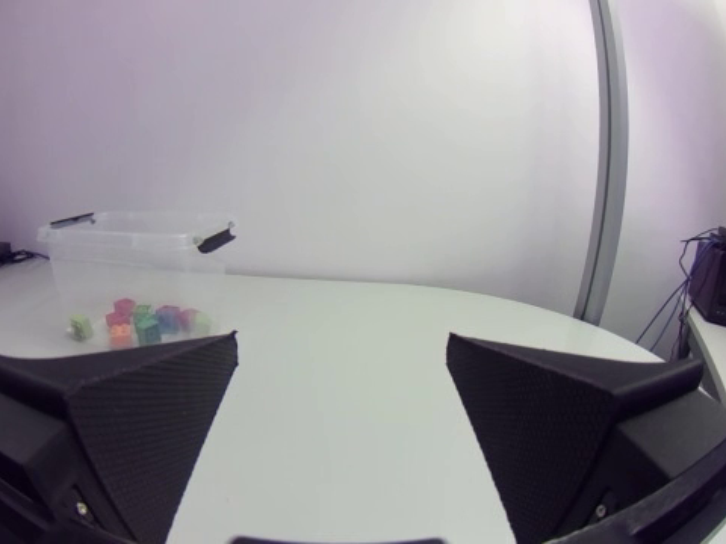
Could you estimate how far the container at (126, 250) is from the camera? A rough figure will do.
The container at (126, 250) sits about 331 millimetres away.

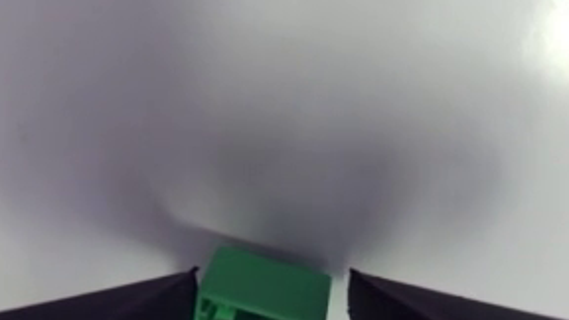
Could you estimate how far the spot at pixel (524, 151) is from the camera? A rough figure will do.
The spot at pixel (524, 151) sits about 96 millimetres away.

